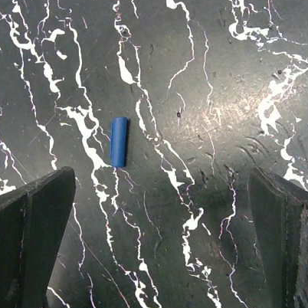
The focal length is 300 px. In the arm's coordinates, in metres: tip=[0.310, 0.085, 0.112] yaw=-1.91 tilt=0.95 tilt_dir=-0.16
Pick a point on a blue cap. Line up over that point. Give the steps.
Blue cap: pixel (119, 142)
Going straight down, the gripper lands at: (193, 164)
Error right in the picture ~ -0.060 m
Error up in the picture ~ 0.018 m
Picture right, in the arm's axes = (cos(yaw), sin(yaw)) = (cos(-1.91), sin(-1.91)) = (-0.333, -0.943)
Picture up, in the arm's axes = (-sin(yaw), cos(yaw)) = (0.943, -0.333)
Move = error right * picture right + error up * picture up = -0.060 * (-0.333, -0.943) + 0.018 * (0.943, -0.333) = (0.037, 0.051) m
Goal = tip + move = (0.310, 0.085) + (0.037, 0.051) = (0.347, 0.136) m
Length of the move = sqrt(0.037**2 + 0.051**2) = 0.063 m
Lined up already (within 0.02 m)? 0.063 >= 0.02, so no
